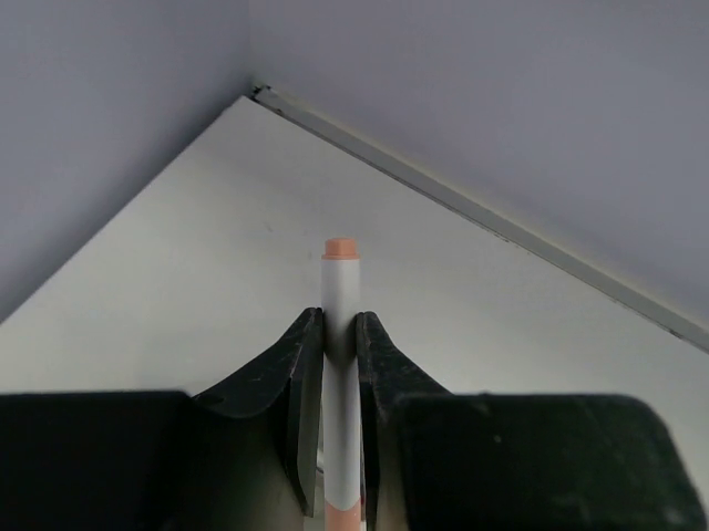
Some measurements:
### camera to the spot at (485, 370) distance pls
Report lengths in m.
0.409 m

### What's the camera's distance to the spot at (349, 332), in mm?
148 mm

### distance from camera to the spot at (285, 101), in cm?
54.2 cm

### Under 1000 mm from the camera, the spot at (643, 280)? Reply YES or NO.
YES

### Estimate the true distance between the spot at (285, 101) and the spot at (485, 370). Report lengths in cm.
39.7 cm

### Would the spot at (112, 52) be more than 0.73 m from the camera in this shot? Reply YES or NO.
NO

